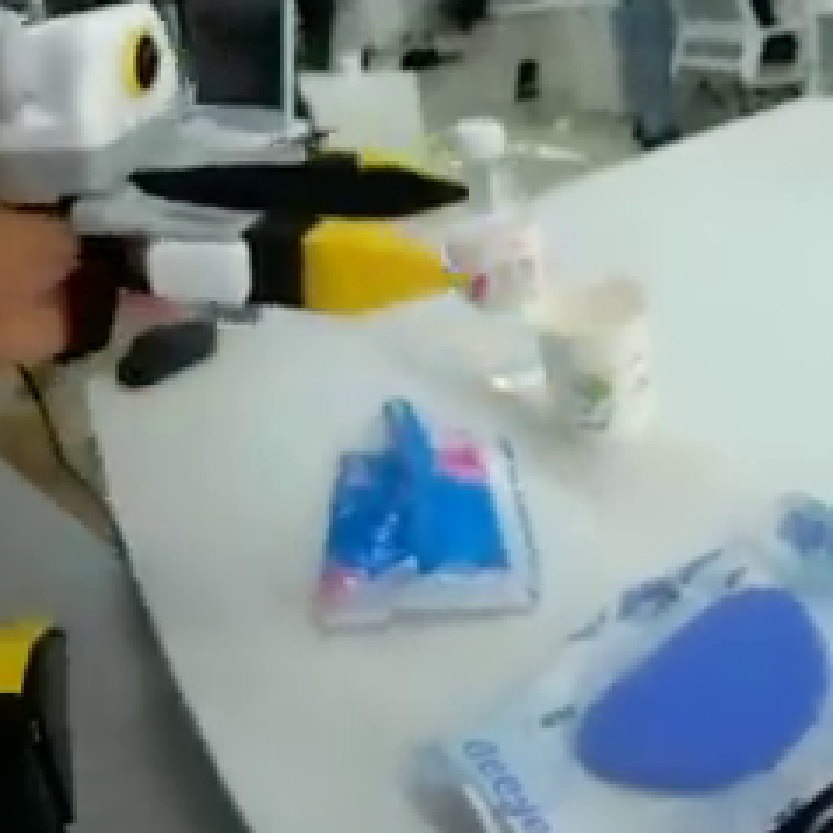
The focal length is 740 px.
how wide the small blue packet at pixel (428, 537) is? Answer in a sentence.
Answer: I'd estimate 10.4 cm.
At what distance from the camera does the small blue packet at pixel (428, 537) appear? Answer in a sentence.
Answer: It's about 33.9 cm away.
